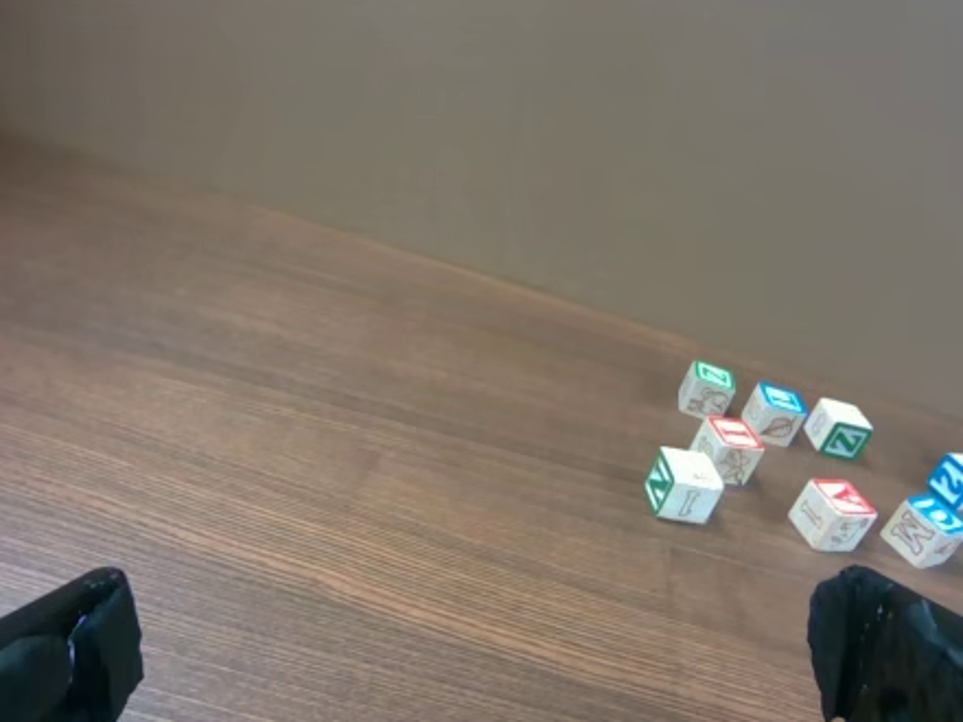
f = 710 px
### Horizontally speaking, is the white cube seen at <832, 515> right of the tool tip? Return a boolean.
true

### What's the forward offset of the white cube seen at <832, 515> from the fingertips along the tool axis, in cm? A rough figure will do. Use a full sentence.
The along-axis distance from the fingertips to the white cube seen at <832, 515> works out to 25 centimeters.

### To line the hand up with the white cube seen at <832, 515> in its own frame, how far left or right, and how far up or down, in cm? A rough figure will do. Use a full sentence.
Aligning the claw with the white cube seen at <832, 515> in the gripper's own frame takes 20 centimeters right and 19 centimeters down.

